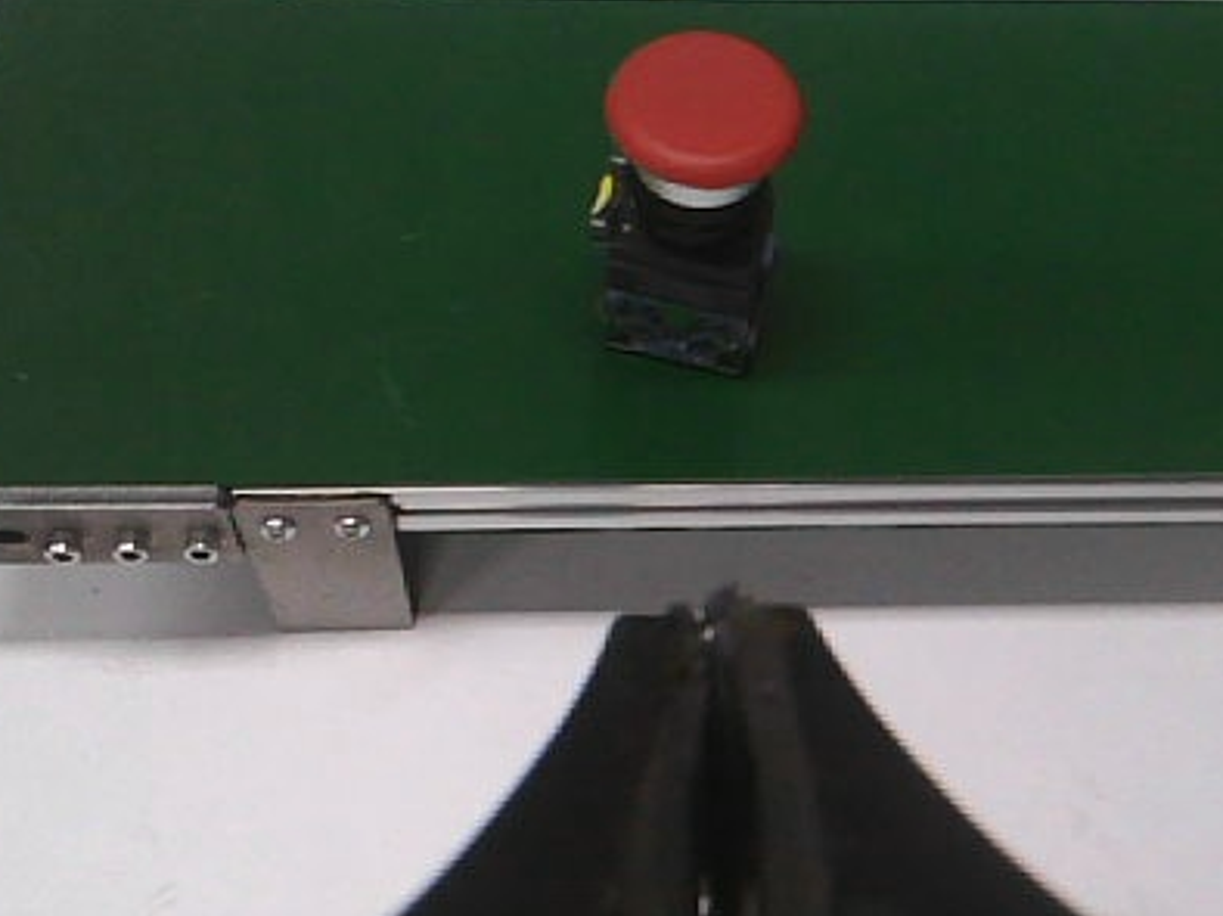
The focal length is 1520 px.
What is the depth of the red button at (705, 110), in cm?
29.5
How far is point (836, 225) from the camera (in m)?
0.372
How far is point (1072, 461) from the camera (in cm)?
34.0
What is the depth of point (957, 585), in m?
0.399
